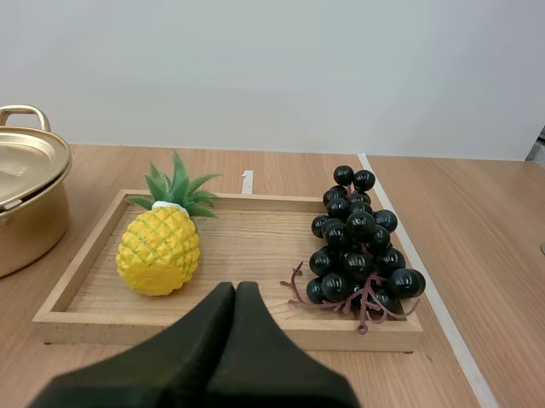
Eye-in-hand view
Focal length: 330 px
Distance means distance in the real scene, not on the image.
What's the as-the-crow-flies distance from pixel (71, 84) to pixel (94, 271)?

Estimated: 11.3 inches.

Please tell me whether pixel (412, 177) or pixel (390, 382) is farther from the camera.

Probably pixel (412, 177).

Checking: how far is pixel (404, 168) from my camera right now?

Approximately 18.1 inches.

Which is further off, pixel (61, 106) or pixel (163, 297)?

Farther: pixel (61, 106)

